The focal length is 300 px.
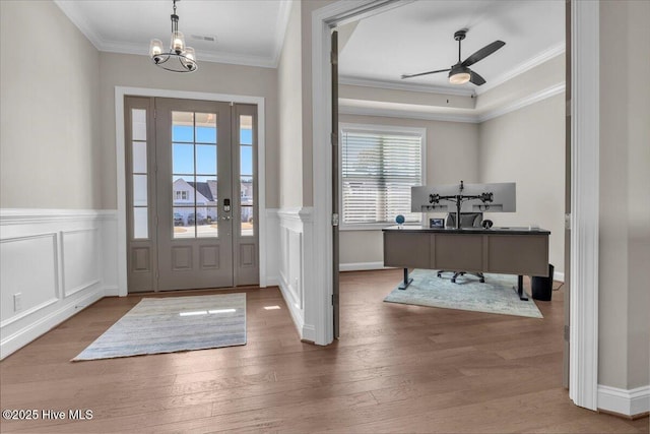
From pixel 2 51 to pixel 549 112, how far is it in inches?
241

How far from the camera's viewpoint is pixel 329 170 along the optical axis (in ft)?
7.71

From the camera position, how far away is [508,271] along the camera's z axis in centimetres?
338

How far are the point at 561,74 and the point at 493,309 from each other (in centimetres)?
328

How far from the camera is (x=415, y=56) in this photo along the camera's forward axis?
418cm

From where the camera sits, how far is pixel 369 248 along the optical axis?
5.38 m

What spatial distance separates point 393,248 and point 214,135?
2.80m

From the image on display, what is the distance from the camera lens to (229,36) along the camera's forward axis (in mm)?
3611

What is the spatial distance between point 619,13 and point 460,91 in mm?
4114

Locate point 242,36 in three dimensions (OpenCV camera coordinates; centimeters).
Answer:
(-99, -217, 361)

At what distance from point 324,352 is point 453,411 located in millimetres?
951

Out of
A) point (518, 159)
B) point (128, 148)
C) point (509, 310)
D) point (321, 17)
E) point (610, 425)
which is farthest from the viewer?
point (518, 159)

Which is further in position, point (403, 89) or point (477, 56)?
point (403, 89)

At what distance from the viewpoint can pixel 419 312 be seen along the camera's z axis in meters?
3.14

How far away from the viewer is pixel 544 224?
4.57 metres

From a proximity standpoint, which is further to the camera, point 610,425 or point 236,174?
point 236,174

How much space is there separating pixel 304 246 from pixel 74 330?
7.26 ft

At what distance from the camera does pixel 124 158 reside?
12.4 ft

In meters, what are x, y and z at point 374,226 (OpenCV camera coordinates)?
(0.89, 0.16, 5.43)

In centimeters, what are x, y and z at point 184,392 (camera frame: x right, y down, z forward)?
(-81, 101, 174)

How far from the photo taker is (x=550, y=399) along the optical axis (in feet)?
5.45

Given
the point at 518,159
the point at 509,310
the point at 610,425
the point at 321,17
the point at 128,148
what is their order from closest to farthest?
the point at 610,425, the point at 321,17, the point at 509,310, the point at 128,148, the point at 518,159
